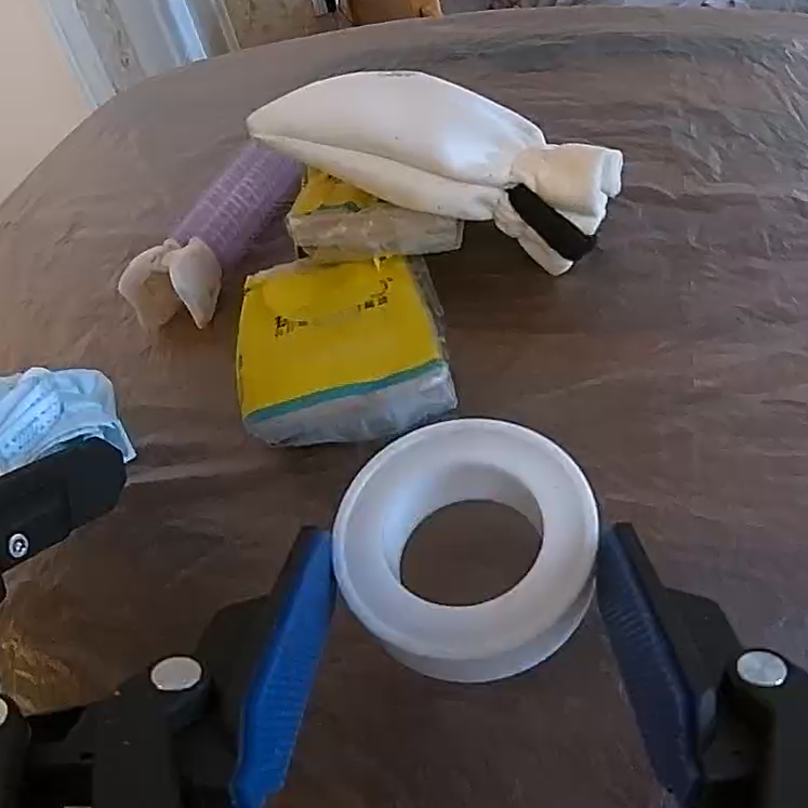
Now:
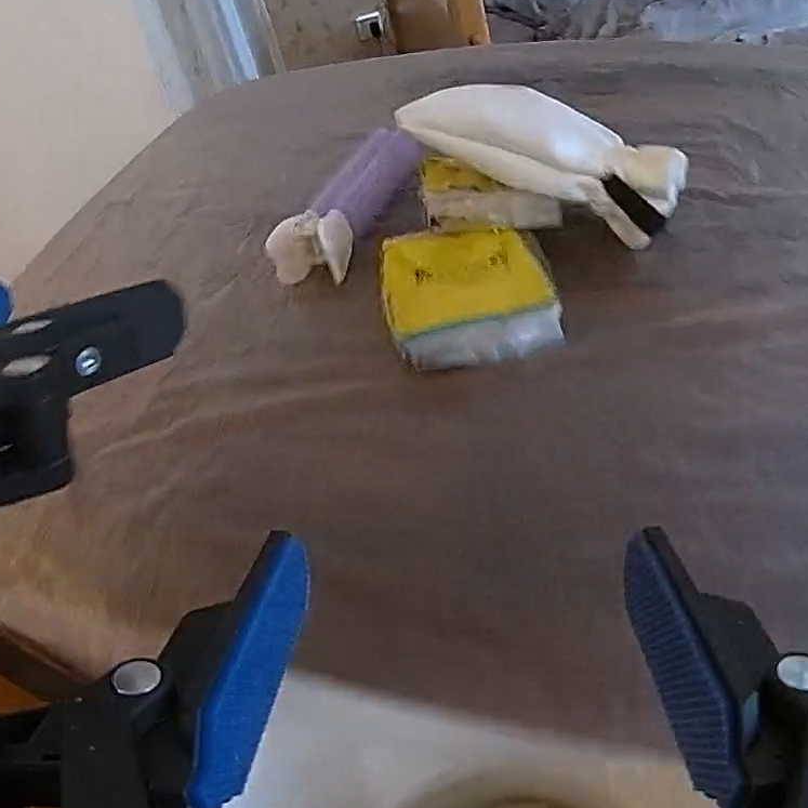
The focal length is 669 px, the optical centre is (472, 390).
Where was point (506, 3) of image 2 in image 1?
out of view
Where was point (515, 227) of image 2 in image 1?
[402, 254]
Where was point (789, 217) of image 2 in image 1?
[757, 226]
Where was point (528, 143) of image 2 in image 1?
[413, 148]
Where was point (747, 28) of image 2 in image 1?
out of view
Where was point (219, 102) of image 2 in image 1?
[128, 96]
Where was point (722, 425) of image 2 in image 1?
[657, 535]
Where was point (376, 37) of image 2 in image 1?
[332, 12]
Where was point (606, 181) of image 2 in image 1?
[512, 192]
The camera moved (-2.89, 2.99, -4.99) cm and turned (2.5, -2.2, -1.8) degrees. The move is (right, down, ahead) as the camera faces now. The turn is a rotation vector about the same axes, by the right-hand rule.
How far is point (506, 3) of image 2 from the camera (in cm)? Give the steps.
In image 1: out of view, so can't triangulate
Depth: about 185.3 cm
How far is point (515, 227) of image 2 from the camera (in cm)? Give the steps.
In image 1: (402, 254)
Lens distortion: small
Corrected for the turn = (402, 254) rotated by (-2.5, 2.2, 1.8) degrees = (432, 283)
Parallax in x = 432 - 515 = -83 px
Pixels from centre = 432 - 472 = -40 px
Depth = (focal length * move right - pixels from centre * move ahead) / parallax = (669 * (-2.89) - (-40) * (-4.99)) / (-83) = (-1933.41 - 199.6) / (-83) = -2133.01 / (-83) = 25.7 cm
